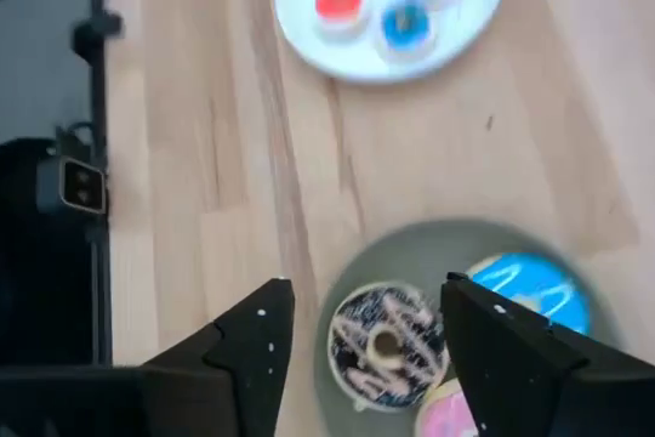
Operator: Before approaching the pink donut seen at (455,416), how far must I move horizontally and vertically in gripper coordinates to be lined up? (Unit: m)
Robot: 0.064 metres right and 0.134 metres down
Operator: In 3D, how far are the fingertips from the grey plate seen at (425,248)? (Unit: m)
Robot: ~0.189 metres
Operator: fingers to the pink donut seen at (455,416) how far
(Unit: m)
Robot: ~0.168 metres
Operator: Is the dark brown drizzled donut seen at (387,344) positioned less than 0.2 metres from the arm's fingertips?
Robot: Yes
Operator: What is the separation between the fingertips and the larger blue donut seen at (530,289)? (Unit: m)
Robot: ~0.182 metres
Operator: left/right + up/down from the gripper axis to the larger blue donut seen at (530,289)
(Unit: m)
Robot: 0.116 metres right and 0.072 metres down
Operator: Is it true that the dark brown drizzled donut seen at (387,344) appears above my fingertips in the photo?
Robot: No
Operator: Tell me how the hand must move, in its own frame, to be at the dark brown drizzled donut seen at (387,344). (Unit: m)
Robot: 0.027 metres right, 0.109 metres down and 0.114 metres forward
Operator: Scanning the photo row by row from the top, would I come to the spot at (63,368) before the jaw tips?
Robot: No
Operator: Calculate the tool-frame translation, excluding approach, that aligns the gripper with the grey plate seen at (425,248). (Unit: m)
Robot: 0.059 metres right and 0.065 metres down
